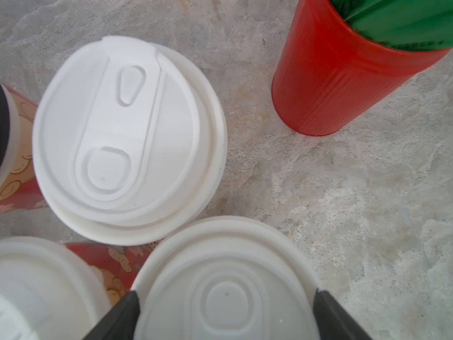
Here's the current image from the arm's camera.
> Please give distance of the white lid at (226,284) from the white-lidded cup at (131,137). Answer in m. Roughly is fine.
0.07 m
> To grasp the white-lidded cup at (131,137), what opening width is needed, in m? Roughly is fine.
0.08 m
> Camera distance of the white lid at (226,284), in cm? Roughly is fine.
9 cm
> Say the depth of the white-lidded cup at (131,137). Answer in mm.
99 mm
